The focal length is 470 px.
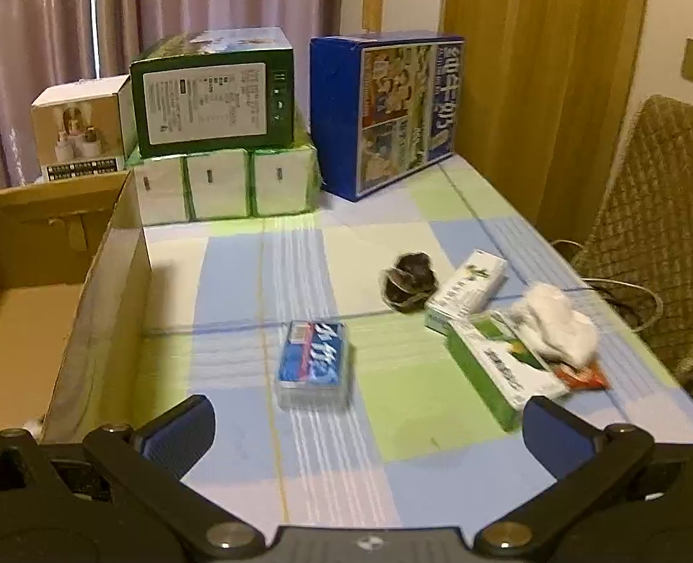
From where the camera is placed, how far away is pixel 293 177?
0.607 meters

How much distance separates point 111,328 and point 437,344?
0.290 meters

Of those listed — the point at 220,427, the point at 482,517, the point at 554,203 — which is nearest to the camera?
the point at 482,517

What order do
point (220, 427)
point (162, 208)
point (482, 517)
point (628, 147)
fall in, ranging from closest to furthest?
point (482, 517) < point (220, 427) < point (162, 208) < point (628, 147)

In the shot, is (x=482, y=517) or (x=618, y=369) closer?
(x=482, y=517)

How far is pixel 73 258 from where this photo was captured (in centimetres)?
47.2

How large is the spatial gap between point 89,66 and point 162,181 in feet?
3.673

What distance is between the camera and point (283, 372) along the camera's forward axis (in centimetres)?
37.0

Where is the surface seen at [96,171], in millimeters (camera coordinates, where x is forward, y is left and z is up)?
(575, 344, 151)

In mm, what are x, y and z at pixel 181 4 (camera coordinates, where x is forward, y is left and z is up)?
(1276, 541, 892)

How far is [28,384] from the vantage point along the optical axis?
0.365 meters

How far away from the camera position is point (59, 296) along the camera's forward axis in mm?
471

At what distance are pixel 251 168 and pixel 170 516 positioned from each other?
56.2cm

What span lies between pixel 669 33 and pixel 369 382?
0.970 meters

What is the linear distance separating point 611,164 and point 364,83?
747mm

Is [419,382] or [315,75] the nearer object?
[419,382]

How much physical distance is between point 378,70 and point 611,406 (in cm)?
49.3

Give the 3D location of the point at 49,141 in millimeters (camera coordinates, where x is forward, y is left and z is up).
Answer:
(534, 406, 190)

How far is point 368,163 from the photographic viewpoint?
65.9cm

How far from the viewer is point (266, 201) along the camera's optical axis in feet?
2.032

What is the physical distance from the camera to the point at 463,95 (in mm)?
829

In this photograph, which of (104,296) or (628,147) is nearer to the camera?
(104,296)

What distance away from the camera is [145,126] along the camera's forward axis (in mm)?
531
